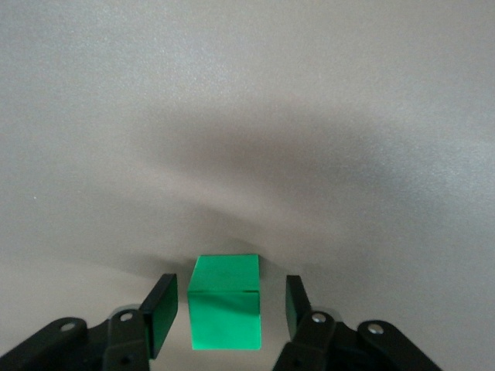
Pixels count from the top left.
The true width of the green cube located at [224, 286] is 3 cm.
